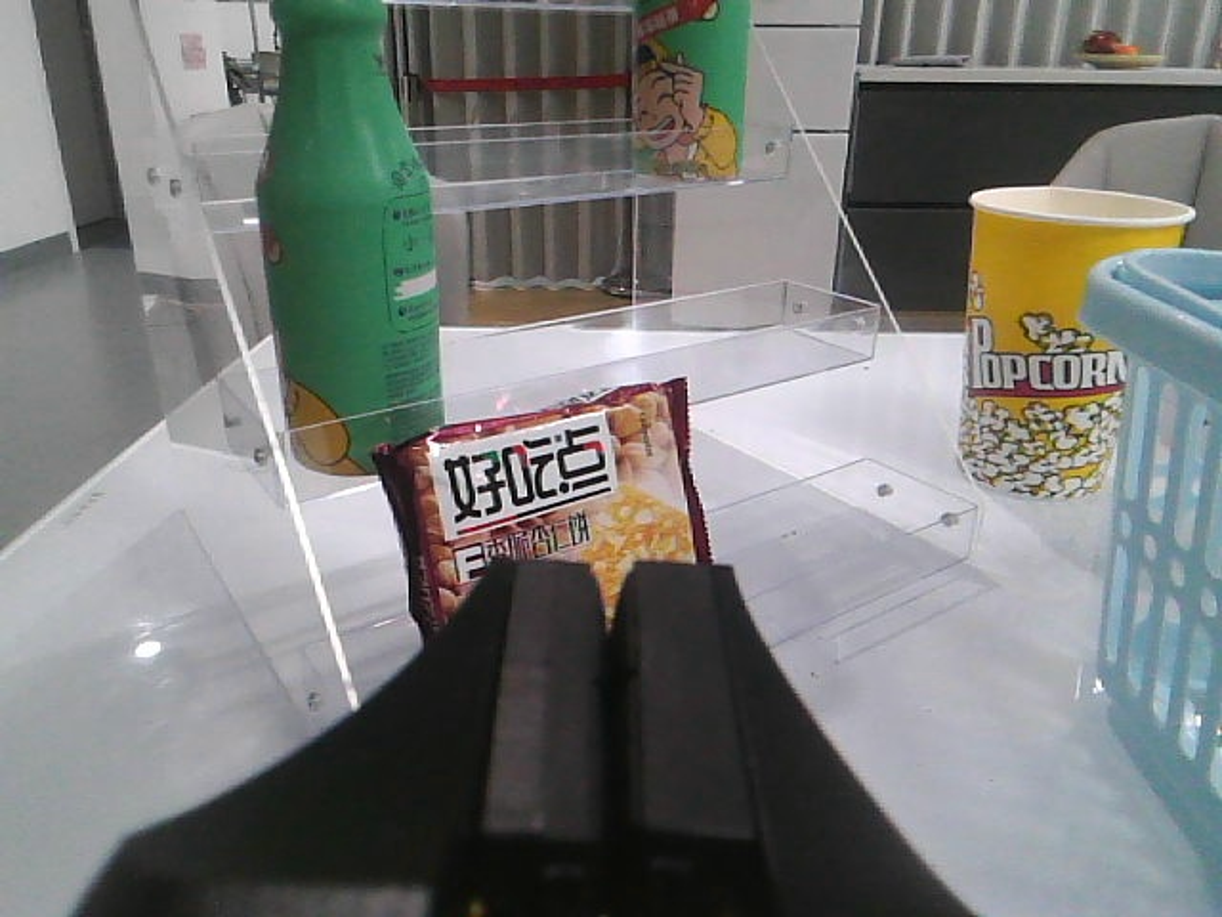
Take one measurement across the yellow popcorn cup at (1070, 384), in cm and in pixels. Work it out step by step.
True span ≈ 19.6 cm
Edge pixels: (1063, 498), (1083, 190)
Span in the image = √((1083 − 1063)² + (498 − 190)²) = 309 px
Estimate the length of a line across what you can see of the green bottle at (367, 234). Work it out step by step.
True span ≈ 6.4 cm
Edge pixels: (262, 241), (434, 231)
Span in the image = √((434 − 262)² + (241 − 231)²) = 172 px
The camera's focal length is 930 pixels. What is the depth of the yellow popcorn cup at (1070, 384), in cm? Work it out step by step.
Depth = focal length × true span ÷ span in the image = 930 × 19.6 ÷ 309 = 59.0 cm
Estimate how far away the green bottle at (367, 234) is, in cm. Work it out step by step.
Depth = focal length × true span ÷ span in the image = 930 × 6.4 ÷ 172 = 34.6 cm
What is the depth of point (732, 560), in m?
0.514
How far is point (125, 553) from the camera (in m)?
0.521
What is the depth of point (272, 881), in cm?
5.8
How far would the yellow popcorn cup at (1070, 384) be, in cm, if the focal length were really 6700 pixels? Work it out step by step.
Depth = focal length × true span ÷ span in the image = 6700 × 19.6 ÷ 309 = 425.0 cm
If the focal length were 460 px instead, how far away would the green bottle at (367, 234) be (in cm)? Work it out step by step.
Depth = focal length × true span ÷ span in the image = 460 × 6.4 ÷ 172 = 17.1 cm
